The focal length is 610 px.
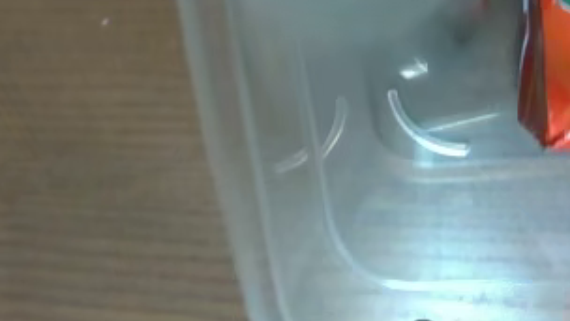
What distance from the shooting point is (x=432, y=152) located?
7.39 inches

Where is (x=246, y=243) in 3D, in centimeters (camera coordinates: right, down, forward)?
(-1.2, 2.8, 21.3)

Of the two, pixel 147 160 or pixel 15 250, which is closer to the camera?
pixel 147 160

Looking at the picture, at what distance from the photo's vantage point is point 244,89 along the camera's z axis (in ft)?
0.646

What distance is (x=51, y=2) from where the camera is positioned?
0.204 meters

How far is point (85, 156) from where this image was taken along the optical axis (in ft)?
0.714

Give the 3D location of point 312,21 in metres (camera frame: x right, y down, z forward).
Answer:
(0.009, -0.042, 0.185)

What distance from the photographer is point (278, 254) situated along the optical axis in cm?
21.1

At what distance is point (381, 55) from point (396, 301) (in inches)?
3.29

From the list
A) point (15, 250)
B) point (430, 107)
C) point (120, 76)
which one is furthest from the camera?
point (15, 250)

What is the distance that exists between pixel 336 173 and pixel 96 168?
0.273 feet

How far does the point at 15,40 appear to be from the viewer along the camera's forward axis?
21.1 cm

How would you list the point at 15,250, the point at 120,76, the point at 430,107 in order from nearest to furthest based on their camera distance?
1. the point at 430,107
2. the point at 120,76
3. the point at 15,250

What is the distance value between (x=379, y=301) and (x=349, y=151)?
54 millimetres

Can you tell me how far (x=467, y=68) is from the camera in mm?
177

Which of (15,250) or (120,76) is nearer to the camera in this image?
(120,76)

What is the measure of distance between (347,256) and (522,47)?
88 mm

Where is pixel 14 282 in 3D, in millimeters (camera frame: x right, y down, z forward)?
(-99, 45, 240)

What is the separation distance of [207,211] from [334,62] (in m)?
0.068

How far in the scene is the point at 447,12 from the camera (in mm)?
174

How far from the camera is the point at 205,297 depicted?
0.223 meters

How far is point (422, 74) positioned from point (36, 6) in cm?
12.6

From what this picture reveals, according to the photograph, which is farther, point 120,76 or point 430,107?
point 120,76
